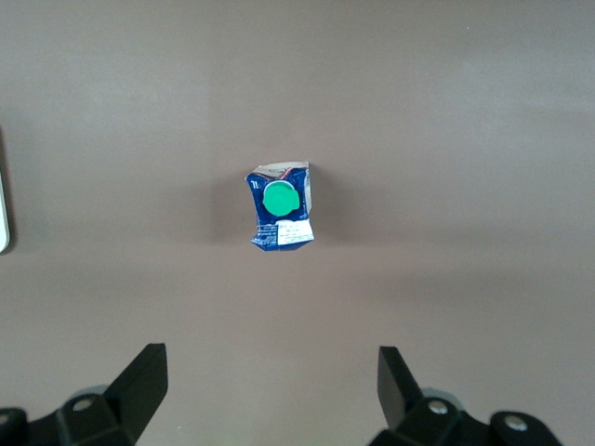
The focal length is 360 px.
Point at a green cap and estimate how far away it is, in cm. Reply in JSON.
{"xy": [282, 199], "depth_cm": 33.9}
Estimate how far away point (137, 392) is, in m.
0.122
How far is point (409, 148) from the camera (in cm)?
52.5
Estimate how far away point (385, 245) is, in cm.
55.7
